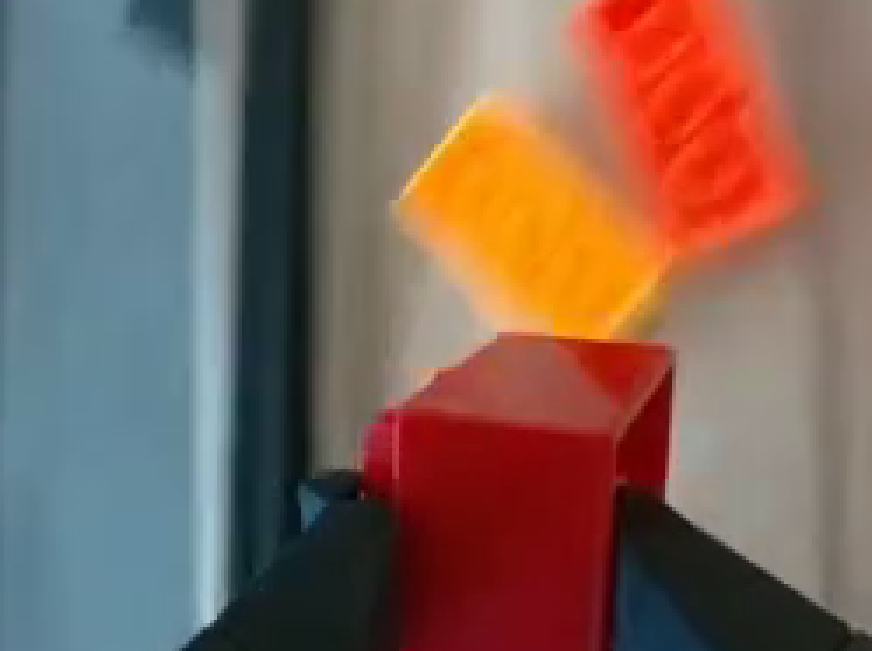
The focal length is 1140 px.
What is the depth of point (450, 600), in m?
0.097
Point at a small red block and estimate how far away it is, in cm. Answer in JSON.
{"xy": [506, 453], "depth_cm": 9.4}
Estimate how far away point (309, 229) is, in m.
0.325
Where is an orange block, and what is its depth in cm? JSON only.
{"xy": [562, 260], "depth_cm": 26.6}
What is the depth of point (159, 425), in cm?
147.4
